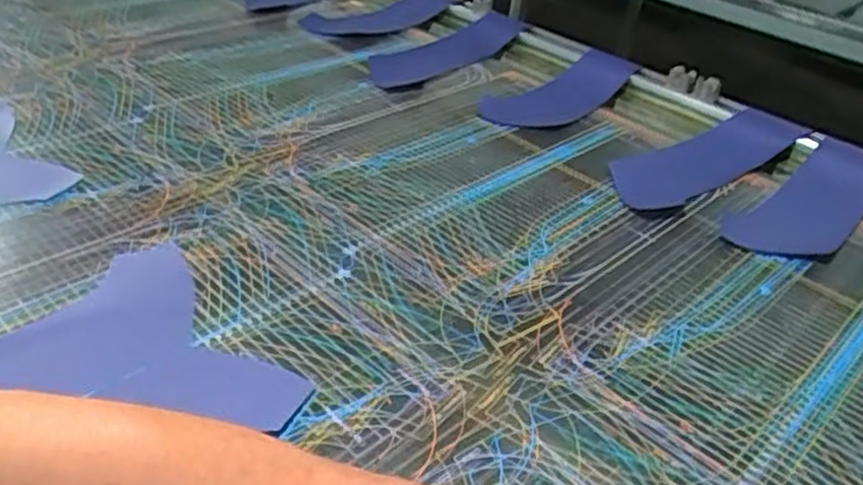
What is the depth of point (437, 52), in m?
1.159
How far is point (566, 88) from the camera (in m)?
1.022
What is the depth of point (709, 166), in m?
0.882
